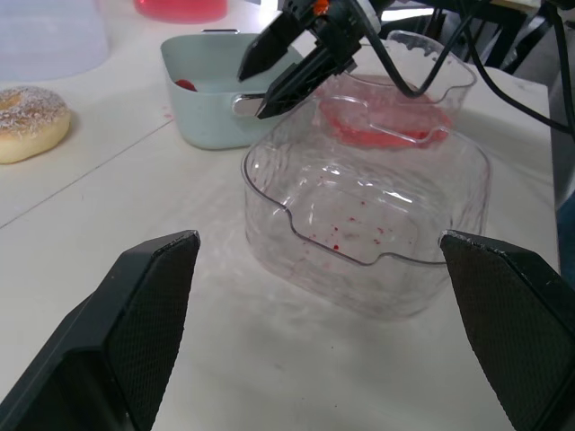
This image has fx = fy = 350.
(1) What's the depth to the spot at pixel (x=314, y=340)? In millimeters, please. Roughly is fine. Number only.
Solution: 216
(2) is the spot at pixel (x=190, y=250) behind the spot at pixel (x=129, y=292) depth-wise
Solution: Yes
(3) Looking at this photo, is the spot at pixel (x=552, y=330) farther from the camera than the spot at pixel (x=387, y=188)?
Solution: No
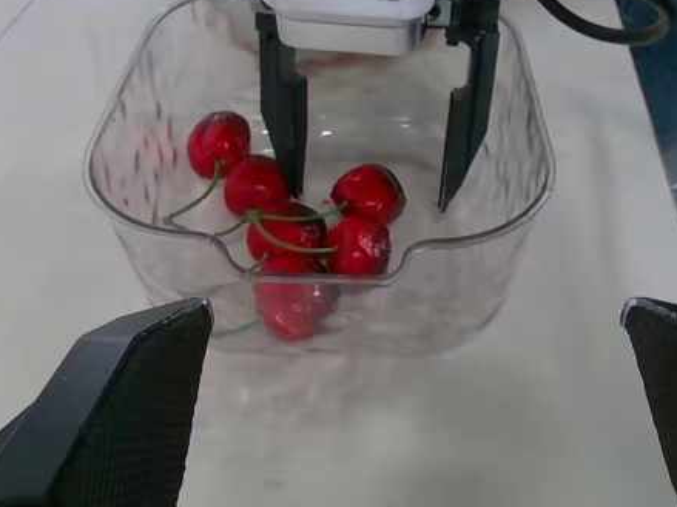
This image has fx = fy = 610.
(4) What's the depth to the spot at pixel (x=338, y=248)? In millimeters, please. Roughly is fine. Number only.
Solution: 243
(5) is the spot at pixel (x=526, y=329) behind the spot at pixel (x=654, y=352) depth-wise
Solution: Yes
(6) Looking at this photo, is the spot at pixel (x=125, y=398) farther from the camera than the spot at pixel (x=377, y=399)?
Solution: No
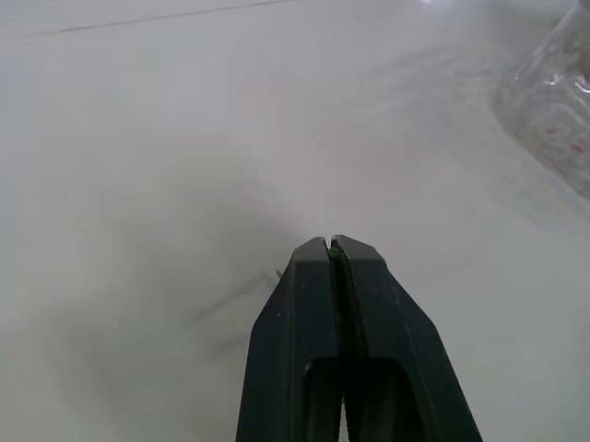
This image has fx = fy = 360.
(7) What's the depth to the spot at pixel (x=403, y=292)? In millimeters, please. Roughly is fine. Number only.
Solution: 69
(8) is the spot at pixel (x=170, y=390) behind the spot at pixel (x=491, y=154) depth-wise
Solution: No
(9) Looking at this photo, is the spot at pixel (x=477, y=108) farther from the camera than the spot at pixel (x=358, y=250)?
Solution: Yes
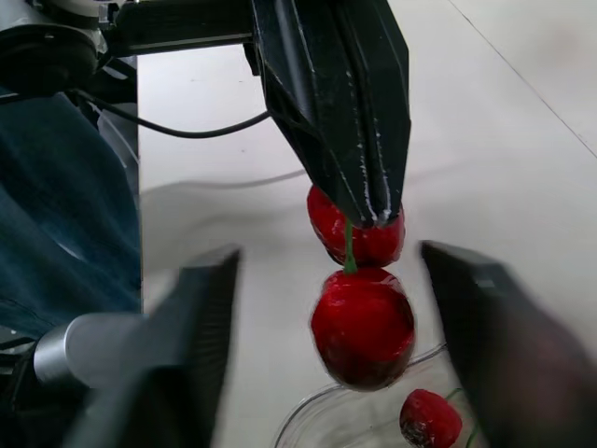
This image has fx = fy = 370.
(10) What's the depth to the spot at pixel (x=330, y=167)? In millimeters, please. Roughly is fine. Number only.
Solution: 73
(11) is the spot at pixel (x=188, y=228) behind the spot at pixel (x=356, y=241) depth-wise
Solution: Yes
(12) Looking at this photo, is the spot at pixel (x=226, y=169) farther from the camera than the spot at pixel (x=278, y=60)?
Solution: Yes
